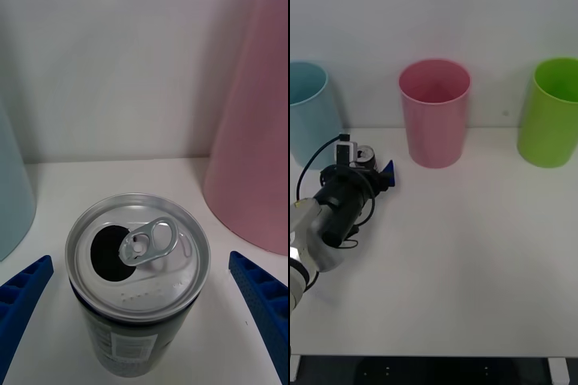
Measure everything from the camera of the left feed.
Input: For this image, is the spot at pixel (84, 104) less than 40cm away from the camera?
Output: Yes.
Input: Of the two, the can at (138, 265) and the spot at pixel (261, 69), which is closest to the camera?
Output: The can at (138, 265).
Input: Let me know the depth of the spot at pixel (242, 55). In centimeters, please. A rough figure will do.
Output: 17cm.
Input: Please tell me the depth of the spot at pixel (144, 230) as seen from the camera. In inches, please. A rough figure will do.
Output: 4in.
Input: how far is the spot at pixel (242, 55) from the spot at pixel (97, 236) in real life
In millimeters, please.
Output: 169mm.
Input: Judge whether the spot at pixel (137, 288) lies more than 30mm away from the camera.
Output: Yes.
